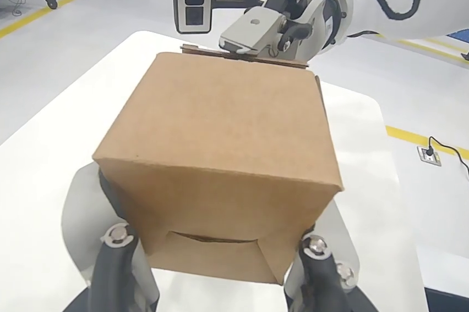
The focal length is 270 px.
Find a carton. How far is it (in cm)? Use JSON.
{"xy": [218, 133], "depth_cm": 9.0}
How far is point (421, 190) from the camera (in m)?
1.302
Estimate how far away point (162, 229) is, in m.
0.107
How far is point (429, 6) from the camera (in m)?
0.246
